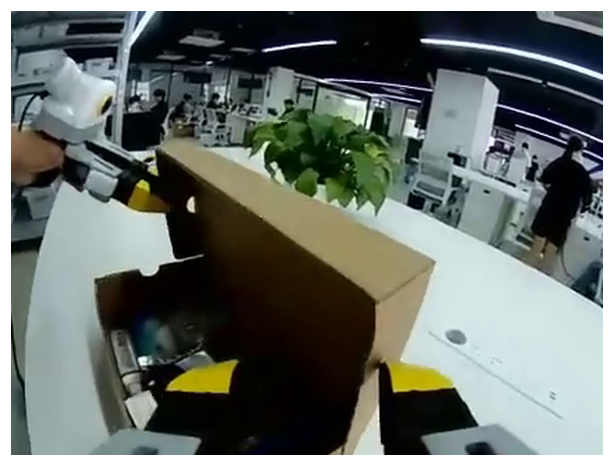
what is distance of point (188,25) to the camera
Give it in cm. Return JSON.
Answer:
{"result_cm": 435}
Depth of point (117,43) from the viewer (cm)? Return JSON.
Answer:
{"result_cm": 242}
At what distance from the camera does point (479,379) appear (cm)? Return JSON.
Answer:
{"result_cm": 34}
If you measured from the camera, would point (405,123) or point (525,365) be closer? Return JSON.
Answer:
{"result": "point (525,365)"}
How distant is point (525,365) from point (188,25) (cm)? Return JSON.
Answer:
{"result_cm": 639}
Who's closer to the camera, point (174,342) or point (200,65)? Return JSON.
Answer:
{"result": "point (174,342)"}
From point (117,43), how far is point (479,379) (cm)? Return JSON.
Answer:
{"result_cm": 406}
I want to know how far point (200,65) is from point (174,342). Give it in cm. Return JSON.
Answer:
{"result_cm": 718}
